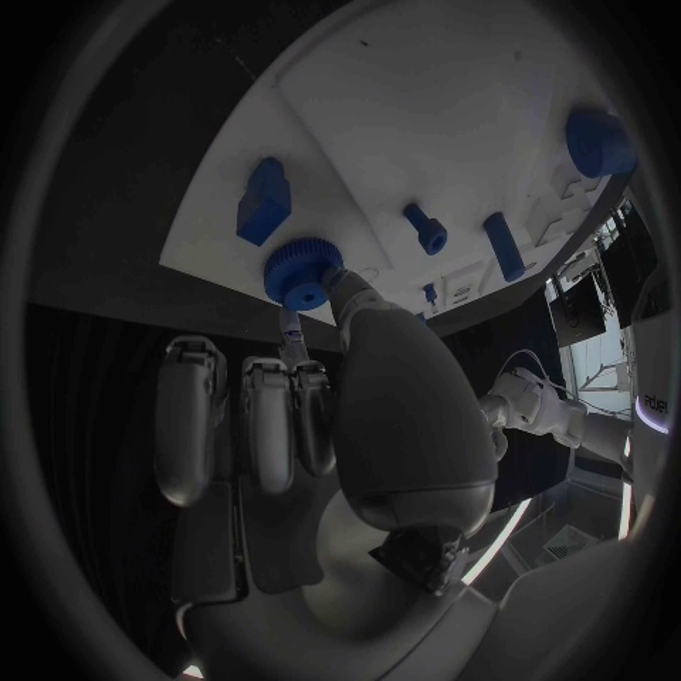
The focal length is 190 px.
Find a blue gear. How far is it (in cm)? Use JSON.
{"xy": [294, 273], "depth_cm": 12.1}
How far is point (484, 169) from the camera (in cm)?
6.5
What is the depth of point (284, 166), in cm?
7.1
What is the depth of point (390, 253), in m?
0.124
